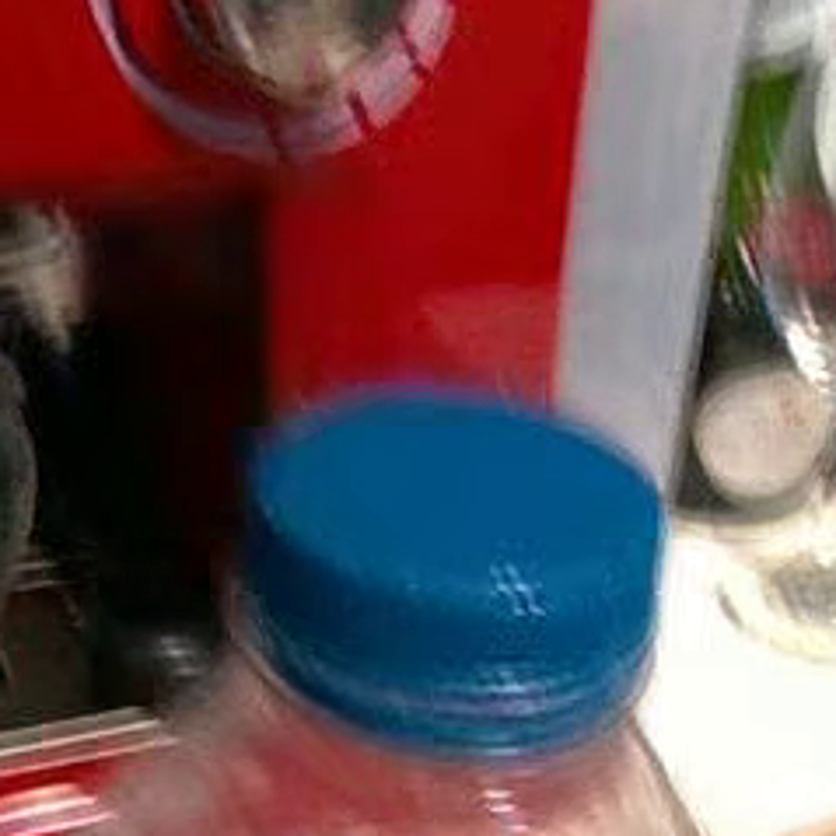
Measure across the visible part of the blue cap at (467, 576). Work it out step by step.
True size: about 3.2 cm
Opposite edges: (243, 552), (657, 598)
Size in pixels = sqrt((657 - 243)^2 + (598 - 552)^2) = 417 px
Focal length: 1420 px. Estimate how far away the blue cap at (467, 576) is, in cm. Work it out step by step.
Depth = focal length * true size / size in pixels = 1420 * 3.2 / 417 = 10.9 cm
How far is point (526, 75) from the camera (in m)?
0.299
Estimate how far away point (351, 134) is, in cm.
29.0
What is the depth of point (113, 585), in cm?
36.9
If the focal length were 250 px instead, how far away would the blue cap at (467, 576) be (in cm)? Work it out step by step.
Depth = focal length * true size / size in pixels = 250 * 3.2 / 417 = 1.9 cm
